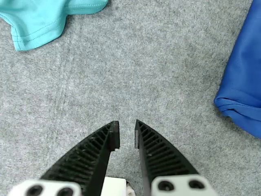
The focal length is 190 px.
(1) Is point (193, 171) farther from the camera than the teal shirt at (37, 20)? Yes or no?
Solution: no
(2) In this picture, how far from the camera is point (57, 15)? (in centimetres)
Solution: 22 centimetres
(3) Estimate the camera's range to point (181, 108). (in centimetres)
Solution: 26 centimetres
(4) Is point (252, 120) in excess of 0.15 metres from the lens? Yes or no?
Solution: yes
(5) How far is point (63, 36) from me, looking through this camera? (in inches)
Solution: 10 inches
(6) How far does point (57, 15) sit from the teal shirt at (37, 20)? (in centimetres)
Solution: 3 centimetres
